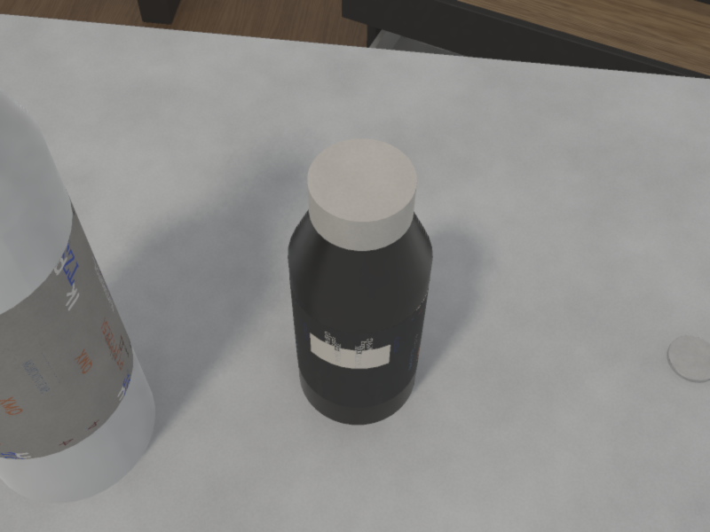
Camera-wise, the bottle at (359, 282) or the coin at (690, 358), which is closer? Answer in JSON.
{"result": "bottle"}
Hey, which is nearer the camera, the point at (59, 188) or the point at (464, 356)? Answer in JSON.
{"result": "point at (59, 188)"}
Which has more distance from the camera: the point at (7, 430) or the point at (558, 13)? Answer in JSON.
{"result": "point at (558, 13)"}
